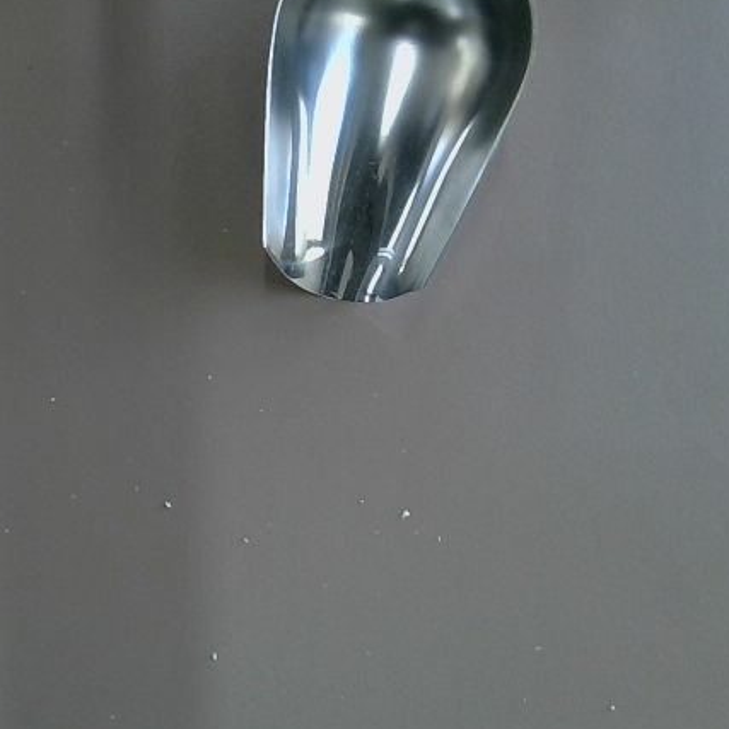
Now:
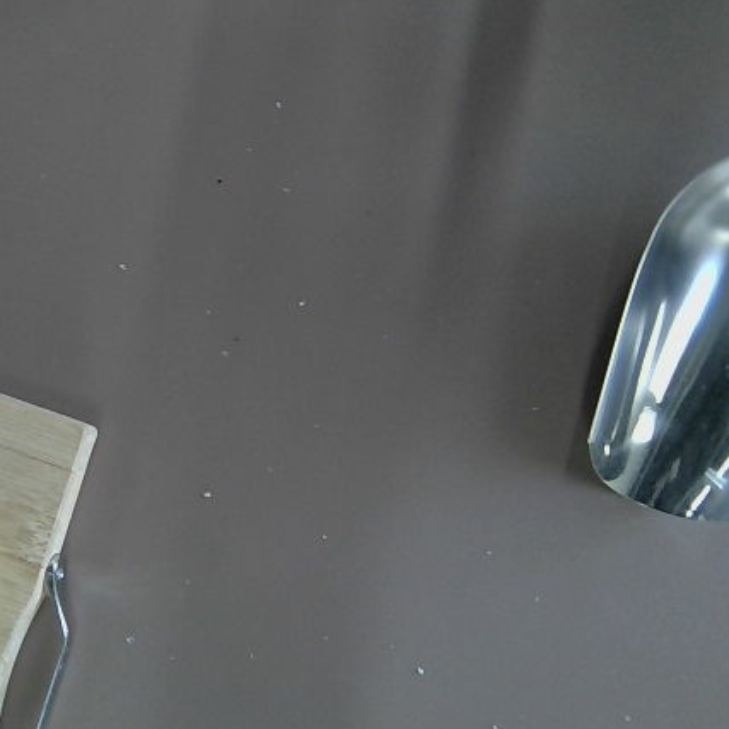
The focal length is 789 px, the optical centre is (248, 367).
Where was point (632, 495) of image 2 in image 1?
[322, 292]
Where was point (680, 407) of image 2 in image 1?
[343, 196]
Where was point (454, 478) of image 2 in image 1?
[165, 315]
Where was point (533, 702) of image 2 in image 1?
[276, 508]
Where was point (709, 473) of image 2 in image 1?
[380, 253]
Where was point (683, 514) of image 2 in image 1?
[364, 298]
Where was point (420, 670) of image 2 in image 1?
[168, 503]
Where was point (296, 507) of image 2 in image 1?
[20, 377]
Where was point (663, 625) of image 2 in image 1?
[378, 409]
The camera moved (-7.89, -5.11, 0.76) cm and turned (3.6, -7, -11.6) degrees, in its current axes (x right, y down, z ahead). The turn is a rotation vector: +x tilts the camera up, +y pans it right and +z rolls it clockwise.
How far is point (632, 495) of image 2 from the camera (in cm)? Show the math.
In image 1: (322, 292)
Lens distortion: small
With the camera's turn undone = (322, 292) rotated by (-3.6, 7, 11.6) degrees = (429, 367)
Parallax in x = 429 - 632 = -203 px
Pixels from centre = 429 - 248 = 181 px
Depth = (focal length × move right - pixels from centre × move ahead) / parallax = (789 × (-7.89) - 181 × 0.76) / (-203) = (-6225.21 - 137.56) / (-203) = -6362.77 / (-203) = 31.3 cm
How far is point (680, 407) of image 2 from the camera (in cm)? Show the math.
In image 1: (343, 196)
Lens distortion: small
With the camera's turn undone = (343, 196) rotated by (-3.6, 7, 11.6) degrees = (469, 276)
Parallax in x = 469 - 680 = -211 px
Pixels from centre = 469 - 248 = 221 px
Depth = (focal length × move right - pixels from centre × move ahead) / parallax = (789 × (-7.89) - 221 × 0.76) / (-211) = (-6225.21 - 167.96) / (-211) = -6393.17 / (-211) = 30.3 cm
